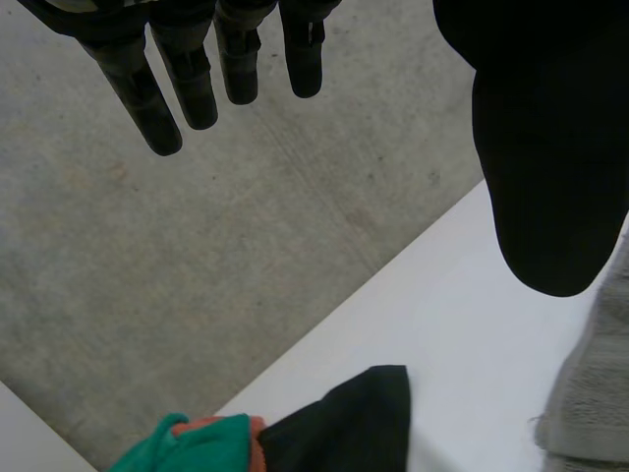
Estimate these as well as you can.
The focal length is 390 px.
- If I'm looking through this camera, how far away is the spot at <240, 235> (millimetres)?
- Estimated at 660 mm.
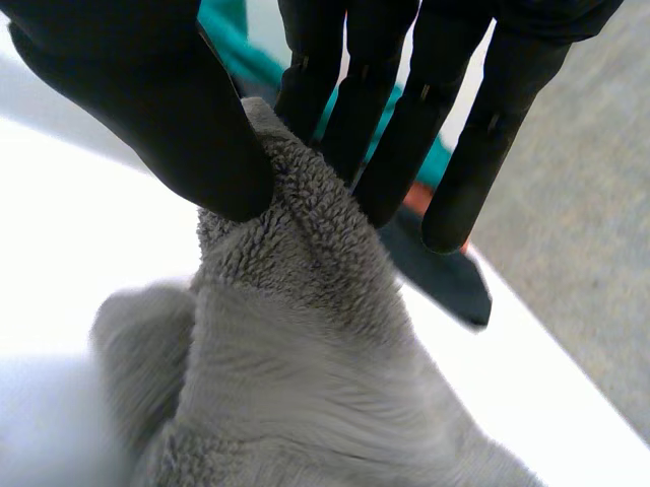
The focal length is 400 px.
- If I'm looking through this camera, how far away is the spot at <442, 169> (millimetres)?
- Estimated at 478 mm.
